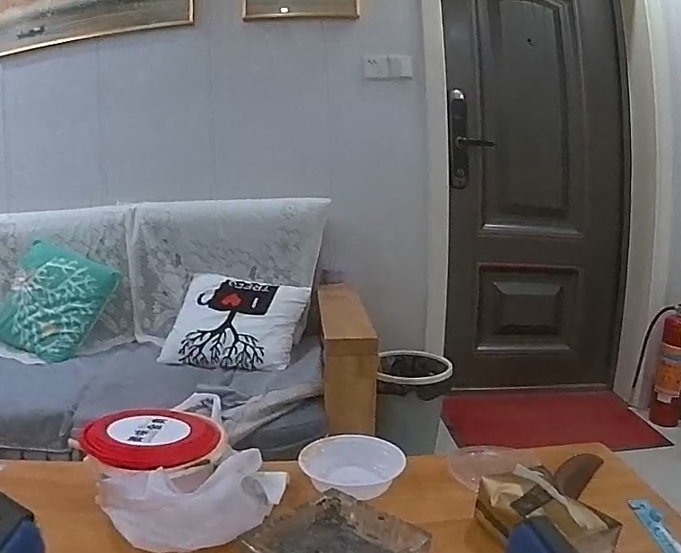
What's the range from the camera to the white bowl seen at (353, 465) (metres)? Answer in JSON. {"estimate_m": 0.75}
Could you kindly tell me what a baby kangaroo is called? A joey.
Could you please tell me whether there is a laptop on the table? No, there is no laptop on the table.
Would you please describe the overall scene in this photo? This is a living room seen from over a wooden table that holds a bowl, a bagged container and a few other items. Behind the table is a grey sofa with a lacy white cover and two patterned pillows. To the right are a bin, a dark door with a red mat in front of it, and a red fire extinguisher.
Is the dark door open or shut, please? It is shut.
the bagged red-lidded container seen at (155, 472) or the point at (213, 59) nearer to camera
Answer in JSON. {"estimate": "bagged red-lidded container seen at (155, 472)"}
